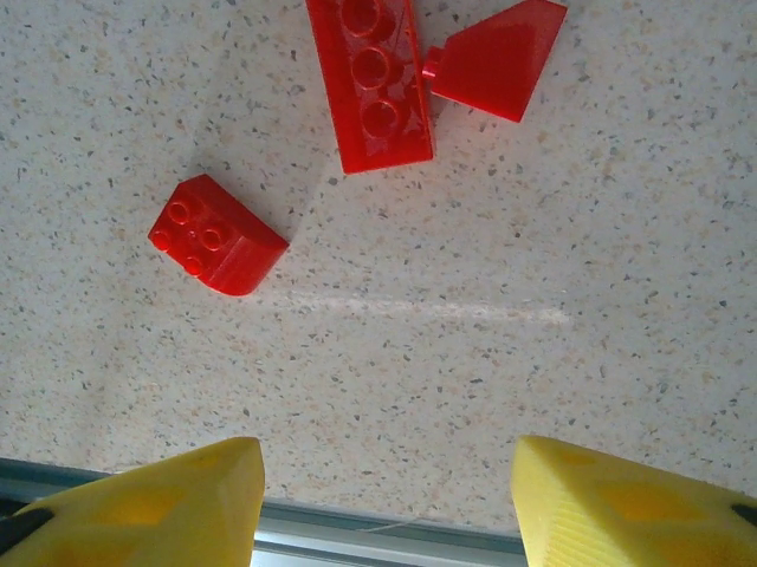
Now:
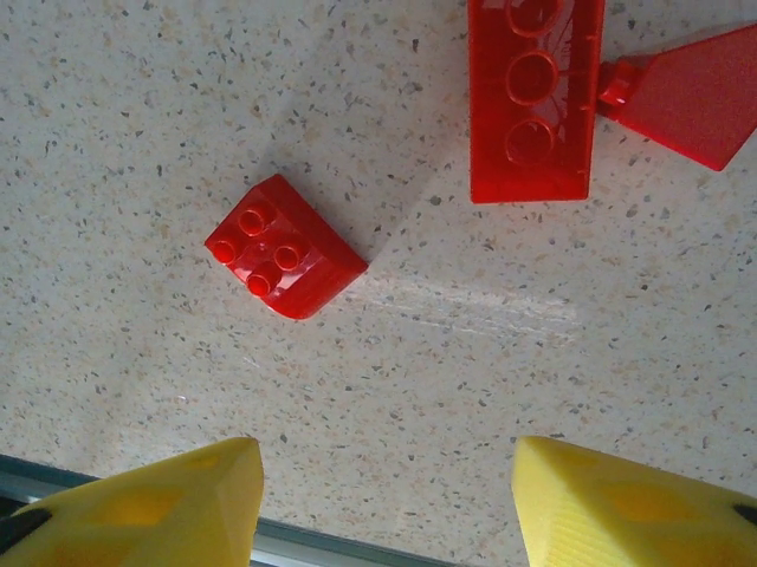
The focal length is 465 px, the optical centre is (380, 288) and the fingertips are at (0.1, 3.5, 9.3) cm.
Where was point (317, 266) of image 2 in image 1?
[240, 245]
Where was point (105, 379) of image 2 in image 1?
[89, 375]
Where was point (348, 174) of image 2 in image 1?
[260, 167]
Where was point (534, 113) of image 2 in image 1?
[379, 95]
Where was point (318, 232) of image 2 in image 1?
[240, 217]
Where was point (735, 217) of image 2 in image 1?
[575, 165]
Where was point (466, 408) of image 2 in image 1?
[394, 364]
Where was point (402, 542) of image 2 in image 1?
[365, 502]
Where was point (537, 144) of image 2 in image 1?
[389, 121]
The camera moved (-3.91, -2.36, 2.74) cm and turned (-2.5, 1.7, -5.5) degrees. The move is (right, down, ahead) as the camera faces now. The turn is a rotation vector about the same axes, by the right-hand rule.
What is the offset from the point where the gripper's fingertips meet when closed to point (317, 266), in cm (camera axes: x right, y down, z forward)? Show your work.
Match in image 1: (240, 245)
Lens distortion: small
Without the rotation = (240, 245) rotated by (2.5, -1.7, 5.5) degrees = (230, 210)
Disparity in x = 230 - 317 = -87 px
Pixels from centre = 230 - 380 = -150 px
Depth = (focal length * move right - pixels from centre * move ahead) / disparity = (465 * (-3.91) - (-150) * 2.74) / (-87) = (-1818.15 - (-411)) / (-87) = -1407.15 / (-87) = 16.2 cm
Right of the camera = (x - centre x) * depth / focal length = (317 - 380) * 16.2 / 465 = -2.2 cm
Down from the camera = (y - centre y) * depth / focal length = (266 - 288) * 16.2 / 465 = -0.8 cm
Offset = (right, down, depth) - fingertips = (-2.2, -0.8, 16.2) - (0.1, 3.5, 9.3) = (-2.3, -4.3, 6.9) cm
If I closed now, would that point be between the fingertips? no
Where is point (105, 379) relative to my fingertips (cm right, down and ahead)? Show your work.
Match in image 1: (89, 375)
Lens distortion: small
Without the rotation = (89, 375) rotated by (2.5, -1.7, 5.5) degrees = (65, 326)
Disparity in y = 326 - 379 = -53 px
Pixels from centre = 326 - 288 = 38 px
Depth = (focal length * move down - pixels from centre * move ahead) / disparity = (465 * (-2.36) - 38 * 2.74) / (-53) = (-1097.4 - 104.12) / (-53) = -1201.52 / (-53) = 22.7 cm
Right of the camera: about -13.6 cm
Down from the camera: about 4.5 cm
Offset = (right, down, depth) - fingertips = (-13.6, 4.5, 22.7) - (0.1, 3.5, 9.3) = (-13.7, 1.0, 13.4) cm
If I closed now, would that point be between the fingertips? no
